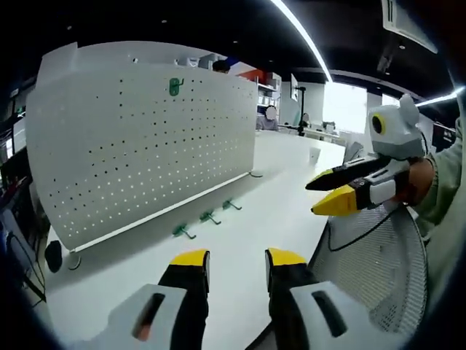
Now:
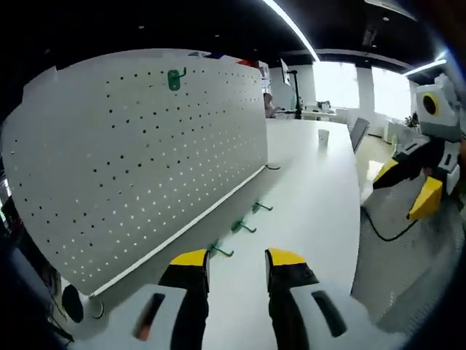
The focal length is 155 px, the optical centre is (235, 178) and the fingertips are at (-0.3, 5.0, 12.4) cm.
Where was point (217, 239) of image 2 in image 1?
[185, 224]
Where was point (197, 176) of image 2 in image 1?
[181, 169]
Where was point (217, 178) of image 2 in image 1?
[198, 174]
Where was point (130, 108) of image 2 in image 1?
[134, 105]
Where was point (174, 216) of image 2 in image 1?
[155, 198]
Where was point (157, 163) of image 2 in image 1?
[148, 153]
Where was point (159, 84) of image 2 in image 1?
[162, 89]
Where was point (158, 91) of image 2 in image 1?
[159, 94]
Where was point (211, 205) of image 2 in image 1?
[190, 196]
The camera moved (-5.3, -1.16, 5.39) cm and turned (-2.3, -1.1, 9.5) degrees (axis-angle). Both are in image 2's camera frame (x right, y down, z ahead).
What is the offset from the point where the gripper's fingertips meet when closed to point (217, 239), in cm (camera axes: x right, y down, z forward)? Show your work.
In image 1: (185, 224)
Lens distortion: small
Without the rotation = (185, 224) rotated by (2.3, 1.1, -9.5) degrees = (196, 224)
Shift in x = 196 - 217 = -21 px
Pixels from centre = 196 - 235 = -39 px
Depth = (focal length * move right - pixels from centre * move ahead) / shift = (155 * (-5.3) - (-39) * 5.39) / (-21) = (-821.5 - (-210.21)) / (-21) = -611.29 / (-21) = 29.1 cm
Right of the camera: about -3.6 cm
Down from the camera: about 12.3 cm
Offset = (right, down, depth) - fingertips = (-3.6, 12.3, 29.1) - (-0.3, 5.0, 12.4) = (-3.3, 7.3, 16.7) cm
If I closed now, would that point be between the fingertips? no
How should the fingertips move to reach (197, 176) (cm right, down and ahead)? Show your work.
In image 1: (181, 169)
Lens distortion: too large to triangulate
Estimated depth: about 33.2 cm
Right of the camera: about -8.3 cm
Down from the camera: about -0.5 cm
Offset = (right, down, depth) - fingertips = (-8.3, -0.5, 33.2) - (-0.3, 5.0, 12.4) = (-8.0, -5.5, 20.8) cm
If I closed now, would that point be between the fingertips? no
